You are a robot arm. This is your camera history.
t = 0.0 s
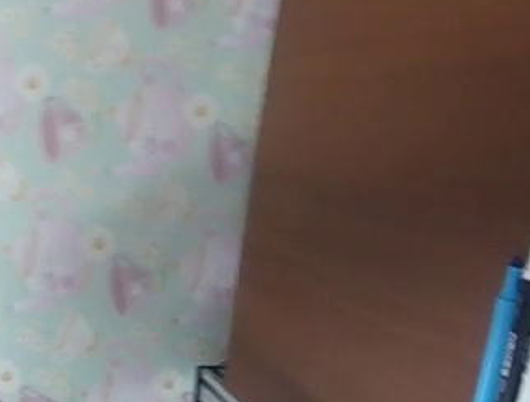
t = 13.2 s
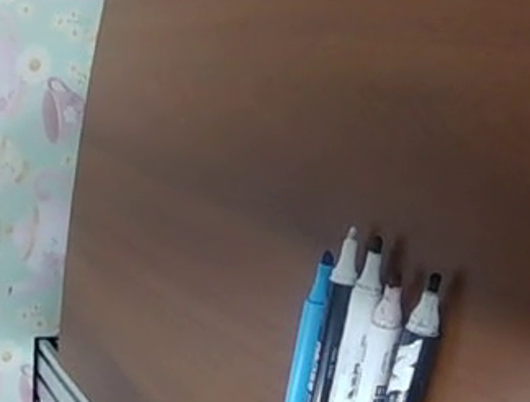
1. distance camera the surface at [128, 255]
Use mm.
551 mm
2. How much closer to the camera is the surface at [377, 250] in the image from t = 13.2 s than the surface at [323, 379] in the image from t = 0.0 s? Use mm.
257 mm
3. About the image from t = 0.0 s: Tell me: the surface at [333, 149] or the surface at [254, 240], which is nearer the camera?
the surface at [333, 149]
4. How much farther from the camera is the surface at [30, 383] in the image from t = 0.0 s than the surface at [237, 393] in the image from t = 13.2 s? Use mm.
317 mm
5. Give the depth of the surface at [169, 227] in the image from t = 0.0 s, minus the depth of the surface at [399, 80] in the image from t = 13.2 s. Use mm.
459 mm
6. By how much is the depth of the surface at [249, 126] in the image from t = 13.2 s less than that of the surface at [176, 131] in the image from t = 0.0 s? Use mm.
347 mm
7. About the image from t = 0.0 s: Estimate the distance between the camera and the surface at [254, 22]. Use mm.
786 mm
